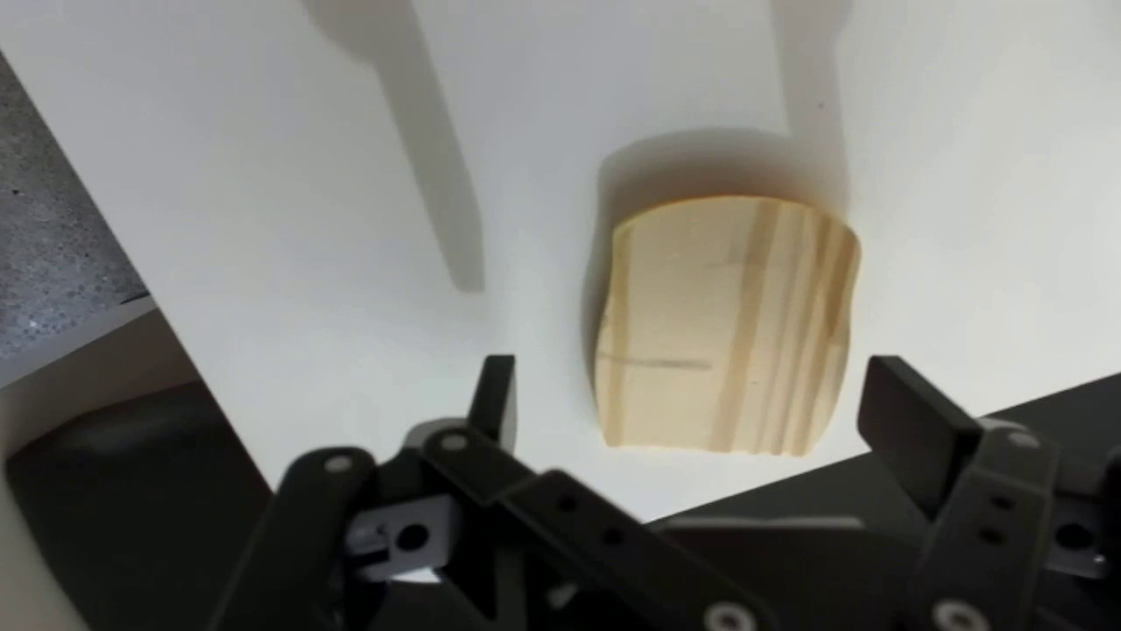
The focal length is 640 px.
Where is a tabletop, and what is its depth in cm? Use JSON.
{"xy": [306, 219], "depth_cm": 15.7}
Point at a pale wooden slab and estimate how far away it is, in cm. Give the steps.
Pixel: (726, 333)
Edge pixels: (601, 316), (849, 330)
Span in pixels = √((849 − 601)² + (330 − 316)²) = 248 px
True span ≈ 6.5 cm
Depth = focal length × true span / span in pixels = 640 × 6.5 / 248 = 16.8 cm
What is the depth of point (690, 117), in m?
0.151
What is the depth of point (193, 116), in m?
0.149
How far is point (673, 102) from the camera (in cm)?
15.0
